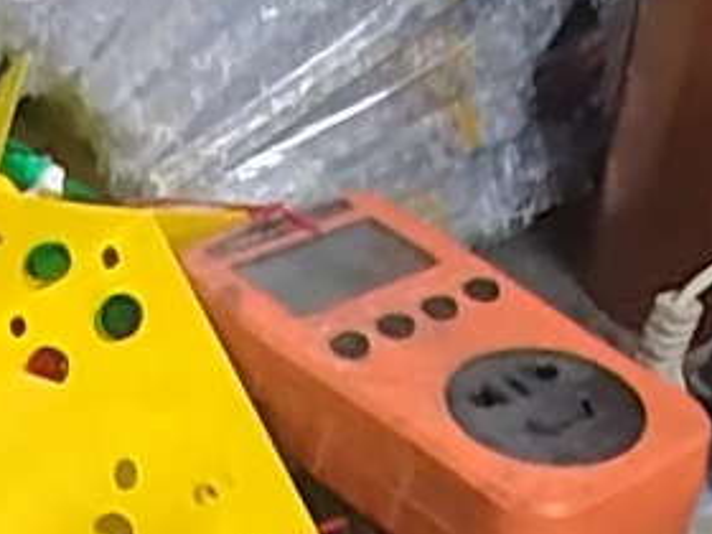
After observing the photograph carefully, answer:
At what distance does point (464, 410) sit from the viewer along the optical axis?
324 mm

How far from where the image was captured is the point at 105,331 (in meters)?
0.370

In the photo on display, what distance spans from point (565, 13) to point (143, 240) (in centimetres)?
18.6

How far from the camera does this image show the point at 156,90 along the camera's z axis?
0.426 m

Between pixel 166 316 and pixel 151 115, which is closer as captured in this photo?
pixel 166 316

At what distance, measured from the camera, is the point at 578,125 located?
0.526m

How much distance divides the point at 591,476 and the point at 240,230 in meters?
0.116

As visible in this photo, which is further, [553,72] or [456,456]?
[553,72]

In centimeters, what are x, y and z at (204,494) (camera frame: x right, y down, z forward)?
(-3.3, 5.0, 33.5)

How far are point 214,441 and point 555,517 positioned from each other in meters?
0.079

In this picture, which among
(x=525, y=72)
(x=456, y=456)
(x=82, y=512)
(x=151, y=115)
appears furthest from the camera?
(x=525, y=72)

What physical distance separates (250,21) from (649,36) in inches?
4.81

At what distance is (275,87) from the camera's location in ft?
1.426

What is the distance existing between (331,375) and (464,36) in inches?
6.67

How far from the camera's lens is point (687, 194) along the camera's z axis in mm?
476

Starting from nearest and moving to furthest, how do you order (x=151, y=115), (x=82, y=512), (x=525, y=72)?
(x=82, y=512)
(x=151, y=115)
(x=525, y=72)

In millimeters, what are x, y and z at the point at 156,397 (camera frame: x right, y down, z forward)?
(-44, 29, 336)

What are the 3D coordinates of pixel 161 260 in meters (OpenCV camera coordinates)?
(-0.046, -0.001, 0.364)

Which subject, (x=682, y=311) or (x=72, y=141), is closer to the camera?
(x=682, y=311)

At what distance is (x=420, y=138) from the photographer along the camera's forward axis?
47.9 cm

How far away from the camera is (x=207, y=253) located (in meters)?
0.375

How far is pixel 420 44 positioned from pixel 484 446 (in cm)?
17.7

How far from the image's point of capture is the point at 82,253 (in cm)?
37.3
